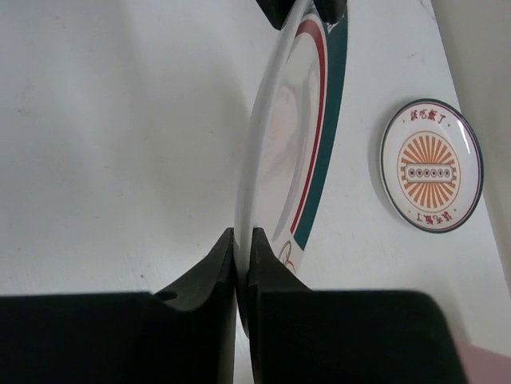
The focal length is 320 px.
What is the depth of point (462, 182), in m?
0.439
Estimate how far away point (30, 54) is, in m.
0.287
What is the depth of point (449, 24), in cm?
44.4
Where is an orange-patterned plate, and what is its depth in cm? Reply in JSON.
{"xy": [432, 158], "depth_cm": 42.7}
